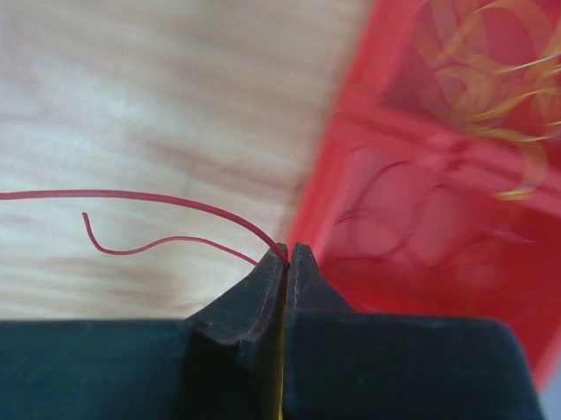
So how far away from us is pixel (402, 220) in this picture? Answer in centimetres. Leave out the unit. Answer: 27.2
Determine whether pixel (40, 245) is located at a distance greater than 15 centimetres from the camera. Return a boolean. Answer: True
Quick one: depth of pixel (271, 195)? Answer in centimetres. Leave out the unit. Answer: 26.0
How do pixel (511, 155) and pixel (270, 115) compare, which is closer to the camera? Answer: pixel (511, 155)
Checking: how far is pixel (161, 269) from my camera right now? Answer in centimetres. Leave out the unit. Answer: 27.2
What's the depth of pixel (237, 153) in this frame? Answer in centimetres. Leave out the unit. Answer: 25.1
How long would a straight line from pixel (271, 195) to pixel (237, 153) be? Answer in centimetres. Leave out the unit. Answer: 3.6
